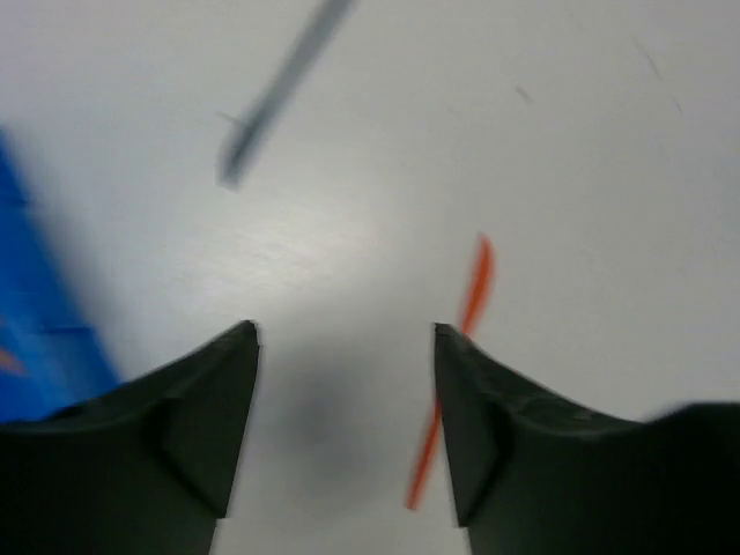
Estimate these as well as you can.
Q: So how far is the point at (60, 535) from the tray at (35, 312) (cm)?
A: Around 20.3 cm.
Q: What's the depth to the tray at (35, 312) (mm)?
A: Around 221 mm.
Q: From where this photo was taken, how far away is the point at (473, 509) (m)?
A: Around 0.097 m.
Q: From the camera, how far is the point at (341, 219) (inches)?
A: Around 11.6 in.
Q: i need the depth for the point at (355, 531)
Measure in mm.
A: Around 290 mm.
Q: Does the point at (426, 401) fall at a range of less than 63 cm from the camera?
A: Yes.
